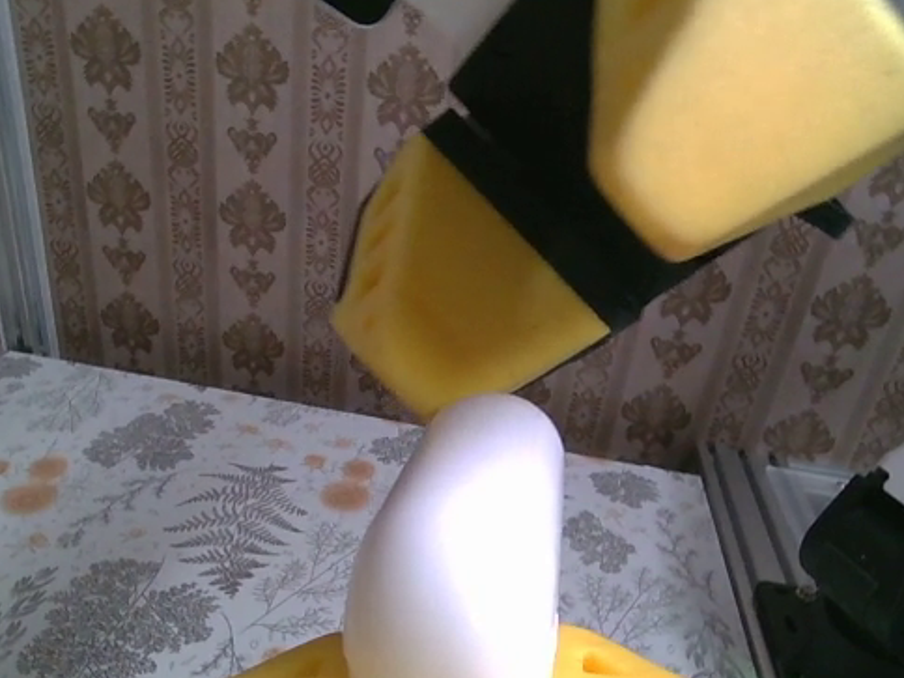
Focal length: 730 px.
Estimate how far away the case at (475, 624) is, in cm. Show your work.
Real size ≈ 2.1 cm
Endpoints: (344, 620), (557, 627)
Size in the image = √((557 - 344)² + (627 - 620)²) = 213 px
Distance = focal length · real size / size in the image = 730 · 2.1 / 213 = 7.2 cm
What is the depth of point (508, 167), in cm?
15.0
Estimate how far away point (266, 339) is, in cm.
76.9
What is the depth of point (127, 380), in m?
0.72
